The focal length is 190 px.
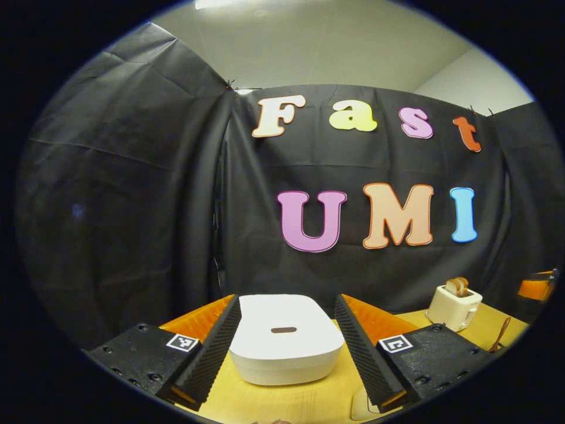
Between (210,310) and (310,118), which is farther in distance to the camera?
(310,118)

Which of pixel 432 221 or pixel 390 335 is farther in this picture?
pixel 432 221

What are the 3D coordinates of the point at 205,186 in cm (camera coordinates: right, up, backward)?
(-32.5, 12.2, -73.7)

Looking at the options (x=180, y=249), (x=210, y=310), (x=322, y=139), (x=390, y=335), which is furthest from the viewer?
(x=322, y=139)

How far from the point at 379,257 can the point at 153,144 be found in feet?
3.087

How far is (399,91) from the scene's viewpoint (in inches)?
26.99

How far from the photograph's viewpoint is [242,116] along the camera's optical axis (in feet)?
2.990

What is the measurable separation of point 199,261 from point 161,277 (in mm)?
203

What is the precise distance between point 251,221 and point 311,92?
2.751 feet

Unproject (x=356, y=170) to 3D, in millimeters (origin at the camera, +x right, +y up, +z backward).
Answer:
(306, 198, -725)

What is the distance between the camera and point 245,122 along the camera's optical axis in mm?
901

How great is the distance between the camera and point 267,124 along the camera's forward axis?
88.0 cm

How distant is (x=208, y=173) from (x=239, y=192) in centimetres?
17.0

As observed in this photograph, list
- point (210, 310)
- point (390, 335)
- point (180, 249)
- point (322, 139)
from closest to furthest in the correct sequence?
1. point (390, 335)
2. point (210, 310)
3. point (180, 249)
4. point (322, 139)

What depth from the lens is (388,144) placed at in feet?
2.261

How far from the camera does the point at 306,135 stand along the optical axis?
31.86 inches

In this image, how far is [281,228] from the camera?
0.812 m

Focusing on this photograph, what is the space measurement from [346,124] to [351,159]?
0.213 metres

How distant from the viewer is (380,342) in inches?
2.38

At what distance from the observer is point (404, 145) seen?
0.666 metres

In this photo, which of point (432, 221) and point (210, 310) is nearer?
point (210, 310)

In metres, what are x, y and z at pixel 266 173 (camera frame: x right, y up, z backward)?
(-0.073, 0.202, -0.851)

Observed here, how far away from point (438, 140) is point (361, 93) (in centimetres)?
48.8
